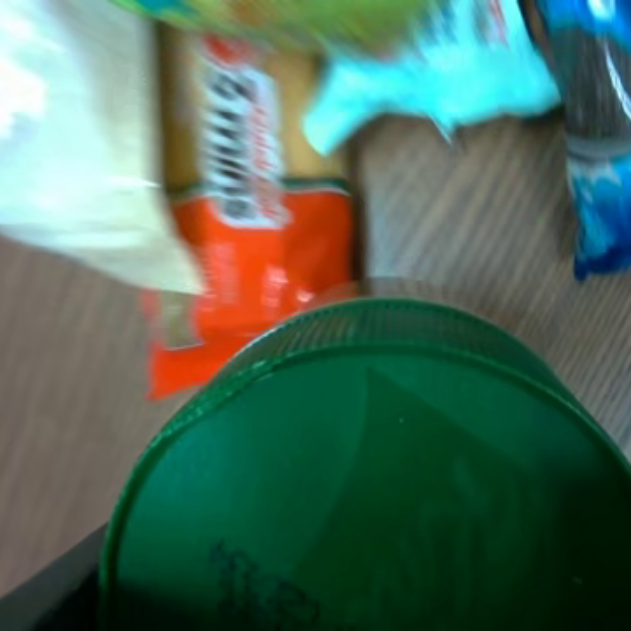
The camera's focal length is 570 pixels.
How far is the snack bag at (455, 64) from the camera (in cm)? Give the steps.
Actual size ≈ 6.8 cm
Edge pixels: (320, 94), (534, 47)
Size in pixels = √((534 - 320)² + (94 - 47)²) = 219 px
Depth = focal length · actual size / size in pixels = 570 · 6.8 / 219 = 17.7 cm
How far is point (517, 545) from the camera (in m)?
0.063
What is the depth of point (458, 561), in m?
0.064
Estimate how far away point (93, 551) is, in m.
0.070
